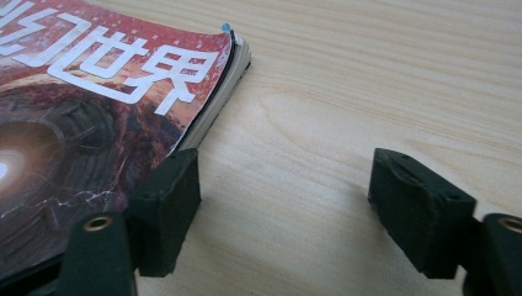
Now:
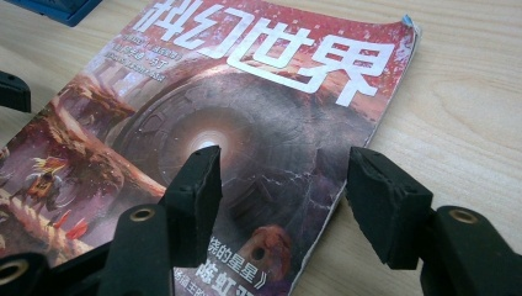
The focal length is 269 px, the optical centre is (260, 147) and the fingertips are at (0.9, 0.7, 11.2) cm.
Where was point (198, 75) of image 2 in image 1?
[6, 85]
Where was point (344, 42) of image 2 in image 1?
[177, 52]
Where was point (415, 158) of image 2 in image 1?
[234, 169]
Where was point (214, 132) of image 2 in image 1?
[11, 152]
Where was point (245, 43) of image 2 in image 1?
[74, 52]
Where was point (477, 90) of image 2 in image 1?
[297, 101]
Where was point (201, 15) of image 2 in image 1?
[28, 18]
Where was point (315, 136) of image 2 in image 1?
[125, 148]
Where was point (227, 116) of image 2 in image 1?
[32, 132]
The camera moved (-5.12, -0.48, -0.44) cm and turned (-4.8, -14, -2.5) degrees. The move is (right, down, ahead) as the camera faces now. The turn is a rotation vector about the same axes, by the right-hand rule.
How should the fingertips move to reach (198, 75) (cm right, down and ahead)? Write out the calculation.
Same point in image 1: (6, 85)
Lens distortion: small
Without the rotation = (6, 85) rotated by (4.8, 14, 2.5) degrees = (108, 65)
Disparity in x = 108 − 198 = -90 px
Pixels from centre = 108 − 260 = -152 px
Depth = (focal length × move right − pixels from centre × move ahead) / disparity = (269 × (-5.12) − (-152) × (-0.44)) / (-90) = (-1377.28 − 66.88) / (-90) = -1444.16 / (-90) = 16.0 cm
Right of the camera = (x − centre x) × depth / focal length = (198 − 260) × 16.0 / 269 = -3.7 cm
Down from the camera = (y − centre y) × depth / focal length = (75 − 147) × 16.0 / 269 = -4.3 cm
Offset = (right, down, depth) − fingertips = (-3.7, -4.3, 16.0) − (0.9, 0.7, 11.2) = (-4.6, -5.0, 4.8) cm
Between the fingers? no
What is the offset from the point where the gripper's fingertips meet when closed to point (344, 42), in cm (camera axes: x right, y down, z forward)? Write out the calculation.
Same point in image 1: (177, 52)
Lens distortion: small
Without the rotation = (177, 52) rotated by (4.8, 14, 2.5) degrees = (248, 28)
Disparity in x = 248 − 344 = -96 px
Pixels from centre = 248 − 260 = -12 px
Depth = (focal length × move right − pixels from centre × move ahead) / disparity = (269 × (-5.12) − (-12) × (-0.44)) / (-96) = (-1377.28 − 5.28) / (-96) = -1382.56 / (-96) = 14.4 cm
Right of the camera = (x − centre x) × depth / focal length = (344 − 260) × 14.4 / 269 = 4.5 cm
Down from the camera = (y − centre y) × depth / focal length = (42 − 147) × 14.4 / 269 = -5.6 cm
Offset = (right, down, depth) − fingertips = (4.5, -5.6, 14.4) − (0.9, 0.7, 11.2) = (3.6, -6.3, 3.2) cm
Between the fingers? no
